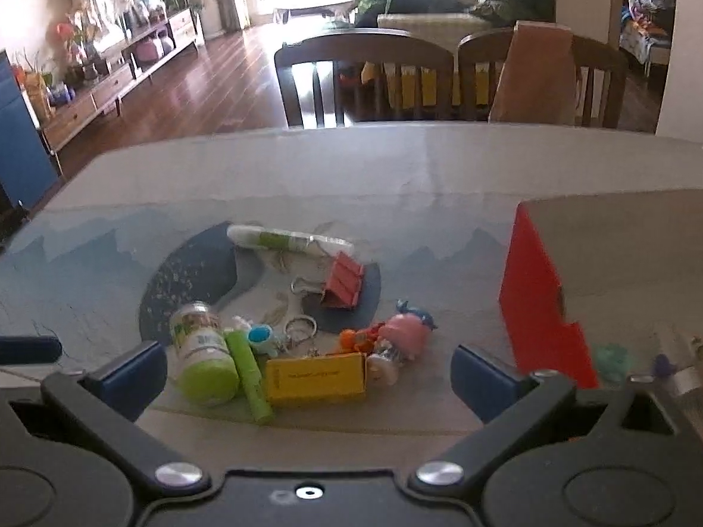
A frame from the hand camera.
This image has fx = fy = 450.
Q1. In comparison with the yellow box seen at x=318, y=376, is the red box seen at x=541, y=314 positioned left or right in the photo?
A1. Right

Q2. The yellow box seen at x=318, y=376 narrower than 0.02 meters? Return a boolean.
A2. False

